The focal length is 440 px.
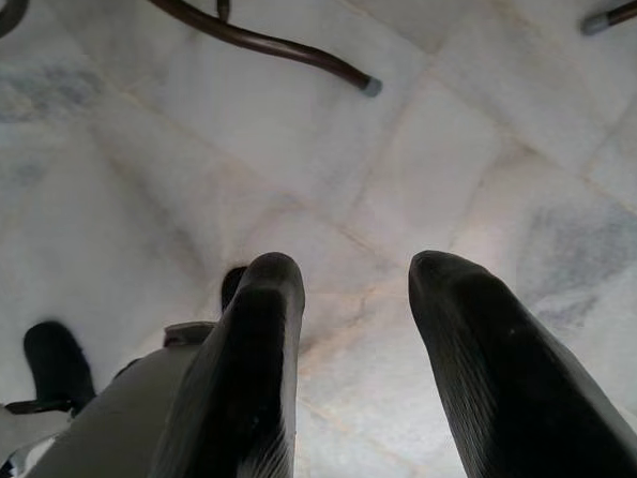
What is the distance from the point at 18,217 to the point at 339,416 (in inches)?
22.17

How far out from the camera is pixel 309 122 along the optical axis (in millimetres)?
646

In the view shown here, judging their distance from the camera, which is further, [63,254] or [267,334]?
[63,254]

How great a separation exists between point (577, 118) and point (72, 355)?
82.9cm

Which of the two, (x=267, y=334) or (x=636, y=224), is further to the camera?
(x=636, y=224)

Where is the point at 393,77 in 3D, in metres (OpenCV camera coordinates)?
(0.113, -0.244, 0.650)

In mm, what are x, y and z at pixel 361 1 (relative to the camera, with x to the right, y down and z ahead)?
(65, -362, 654)

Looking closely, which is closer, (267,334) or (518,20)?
(267,334)

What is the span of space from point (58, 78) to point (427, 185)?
58.2 cm

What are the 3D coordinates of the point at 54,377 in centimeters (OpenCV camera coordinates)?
(-37.4, 19.6, 59.8)

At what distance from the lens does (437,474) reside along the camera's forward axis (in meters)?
0.633

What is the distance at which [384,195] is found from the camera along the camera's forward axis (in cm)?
64.4

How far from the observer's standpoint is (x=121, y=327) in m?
0.629

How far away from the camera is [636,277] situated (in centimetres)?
64.7

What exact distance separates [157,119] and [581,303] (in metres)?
0.692

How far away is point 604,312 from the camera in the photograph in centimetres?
64.5

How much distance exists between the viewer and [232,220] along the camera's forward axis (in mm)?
639

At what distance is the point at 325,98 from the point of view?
0.647m

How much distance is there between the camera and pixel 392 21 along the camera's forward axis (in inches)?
25.72

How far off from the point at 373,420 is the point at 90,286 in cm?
46.3

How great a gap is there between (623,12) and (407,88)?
0.318 metres
